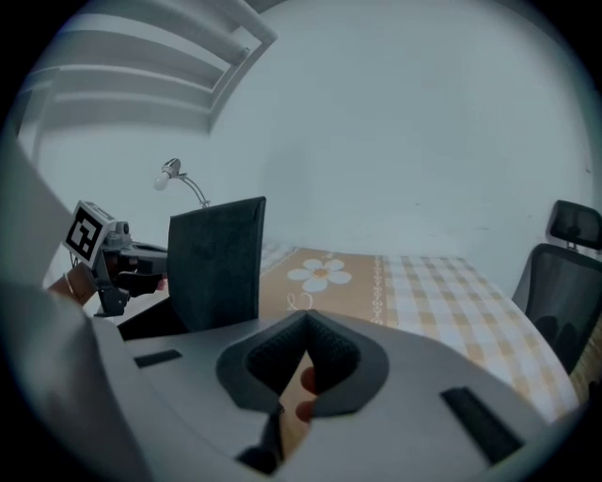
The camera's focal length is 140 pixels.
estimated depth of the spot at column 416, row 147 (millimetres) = 331
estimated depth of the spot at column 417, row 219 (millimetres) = 395
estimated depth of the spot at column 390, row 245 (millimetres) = 453
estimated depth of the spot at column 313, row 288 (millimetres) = 327
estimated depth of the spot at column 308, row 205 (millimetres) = 542
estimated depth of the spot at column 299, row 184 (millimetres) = 531
